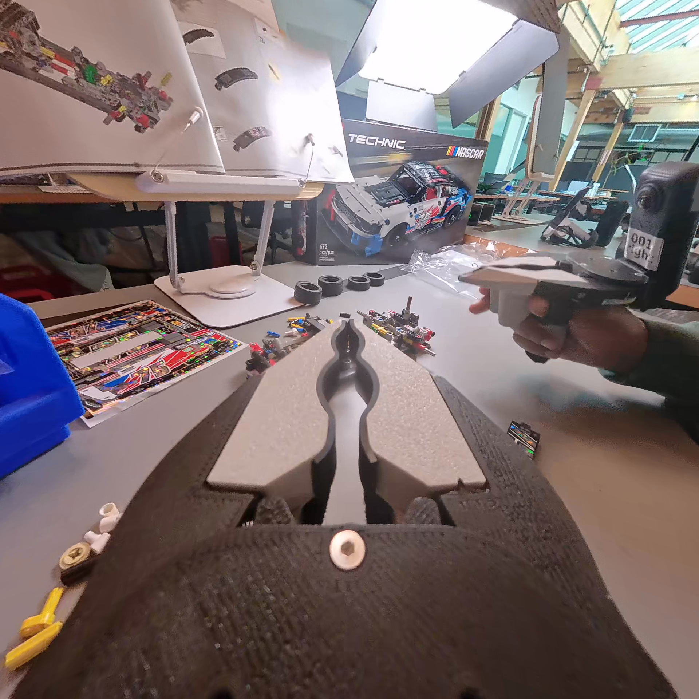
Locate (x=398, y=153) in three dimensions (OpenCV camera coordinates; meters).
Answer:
(0.096, -0.387, 0.577)

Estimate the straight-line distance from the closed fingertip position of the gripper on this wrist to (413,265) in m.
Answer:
0.54

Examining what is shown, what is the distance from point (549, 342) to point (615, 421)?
0.329ft

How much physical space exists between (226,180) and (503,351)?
0.41 meters

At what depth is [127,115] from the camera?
0.941 ft

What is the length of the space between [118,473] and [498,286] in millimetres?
337

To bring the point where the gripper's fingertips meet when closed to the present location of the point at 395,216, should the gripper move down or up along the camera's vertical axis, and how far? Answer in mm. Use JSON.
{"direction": "up", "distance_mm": 277}

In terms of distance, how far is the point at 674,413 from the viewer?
308 mm

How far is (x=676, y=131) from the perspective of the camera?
4.73 metres

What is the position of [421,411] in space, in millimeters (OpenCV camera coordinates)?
(20, 18, 83)

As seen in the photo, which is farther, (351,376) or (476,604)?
(351,376)

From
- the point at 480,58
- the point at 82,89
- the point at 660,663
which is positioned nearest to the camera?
the point at 660,663

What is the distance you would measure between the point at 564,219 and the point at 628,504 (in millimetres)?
794

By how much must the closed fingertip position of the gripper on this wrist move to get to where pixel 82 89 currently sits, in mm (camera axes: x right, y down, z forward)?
(-242, -220, 112)

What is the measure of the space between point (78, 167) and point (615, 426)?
56.4 centimetres

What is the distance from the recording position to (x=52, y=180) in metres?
1.16

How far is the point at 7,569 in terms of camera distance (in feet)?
0.50

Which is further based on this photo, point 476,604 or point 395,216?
point 395,216

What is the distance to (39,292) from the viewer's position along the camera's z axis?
1.32 metres

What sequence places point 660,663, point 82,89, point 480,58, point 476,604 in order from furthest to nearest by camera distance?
point 480,58, point 82,89, point 660,663, point 476,604

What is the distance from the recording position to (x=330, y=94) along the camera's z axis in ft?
1.58

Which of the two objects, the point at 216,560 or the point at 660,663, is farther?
the point at 660,663

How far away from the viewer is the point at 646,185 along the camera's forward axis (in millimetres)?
242

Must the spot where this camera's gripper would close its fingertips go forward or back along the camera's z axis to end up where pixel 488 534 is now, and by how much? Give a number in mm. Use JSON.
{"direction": "back", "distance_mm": 97}

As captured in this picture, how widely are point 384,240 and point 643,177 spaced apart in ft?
1.51

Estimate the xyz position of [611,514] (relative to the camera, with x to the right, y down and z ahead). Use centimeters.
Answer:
(18.6, 11.8, 20.9)

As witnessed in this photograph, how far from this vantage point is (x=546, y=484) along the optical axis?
0.07 meters
